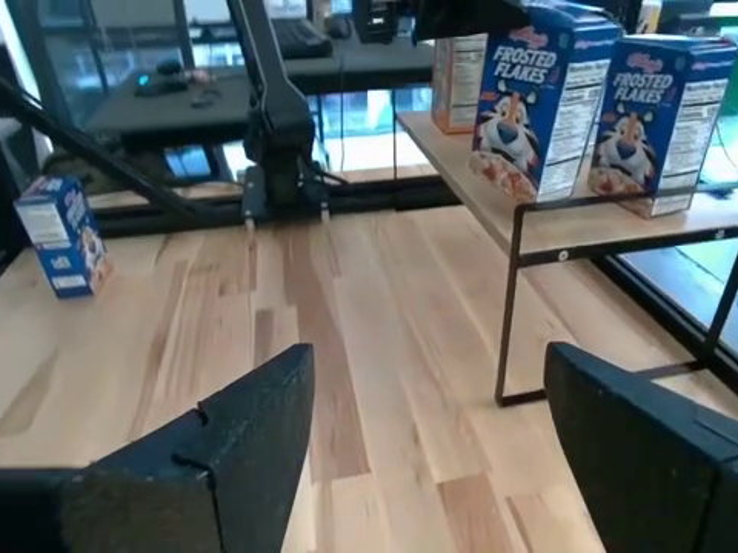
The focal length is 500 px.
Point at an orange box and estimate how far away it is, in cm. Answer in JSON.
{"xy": [460, 52], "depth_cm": 53.3}
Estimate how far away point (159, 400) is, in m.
0.436
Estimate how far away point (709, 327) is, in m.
0.471
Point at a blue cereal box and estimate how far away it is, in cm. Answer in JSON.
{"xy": [53, 206], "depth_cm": 51.2}
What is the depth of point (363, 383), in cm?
45.0
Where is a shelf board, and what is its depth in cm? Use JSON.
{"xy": [561, 229], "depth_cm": 37.3}
